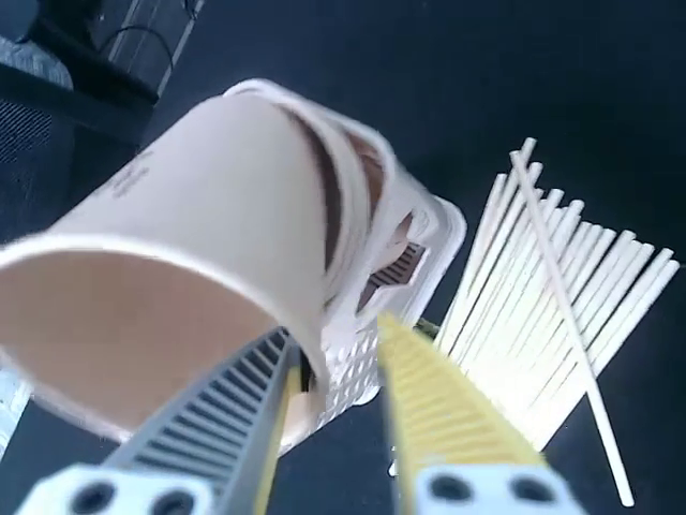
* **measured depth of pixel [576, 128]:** 27.4 centimeters
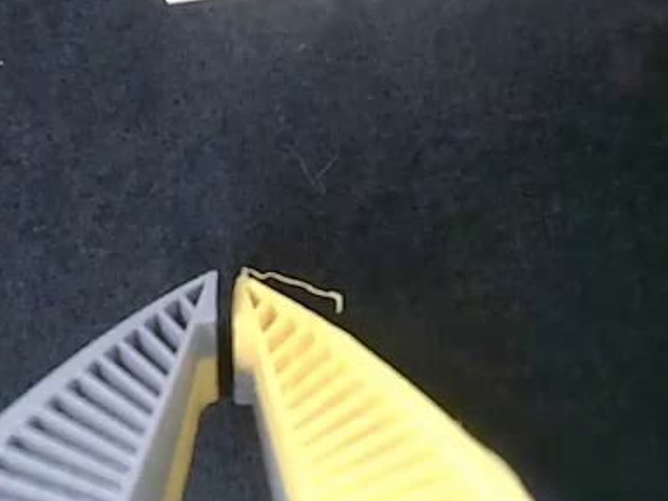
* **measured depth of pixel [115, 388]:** 10.4 centimeters
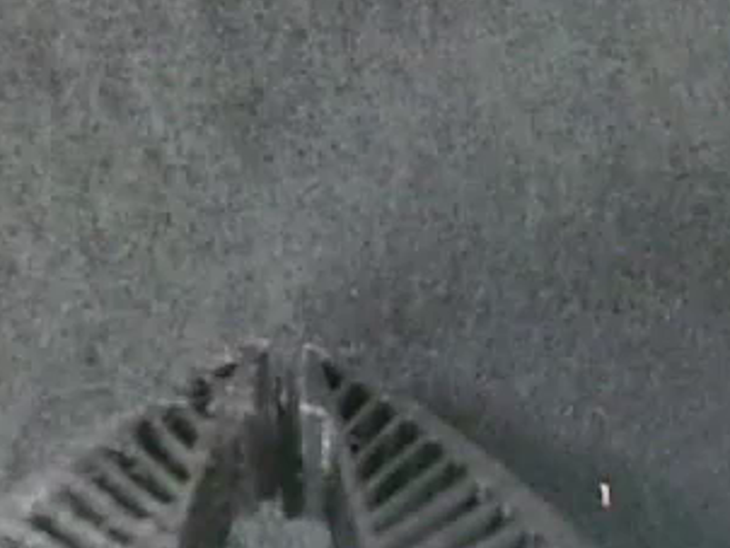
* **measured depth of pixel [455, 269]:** 13.1 centimeters
